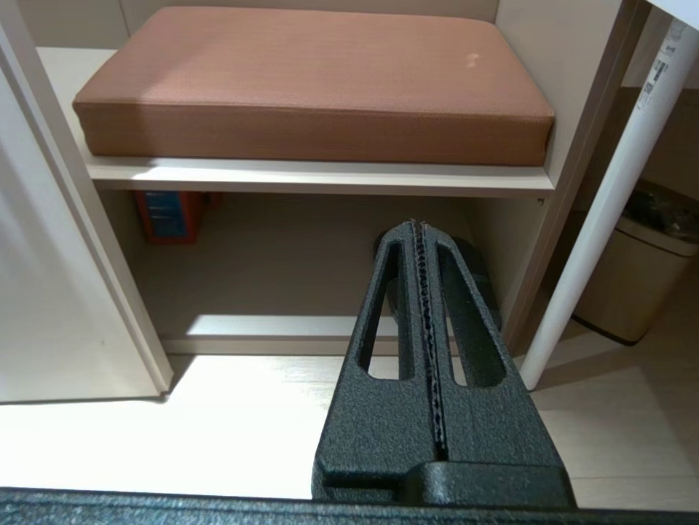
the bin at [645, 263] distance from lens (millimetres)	872
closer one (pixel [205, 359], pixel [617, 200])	pixel [617, 200]
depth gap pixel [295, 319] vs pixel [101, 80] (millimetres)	268
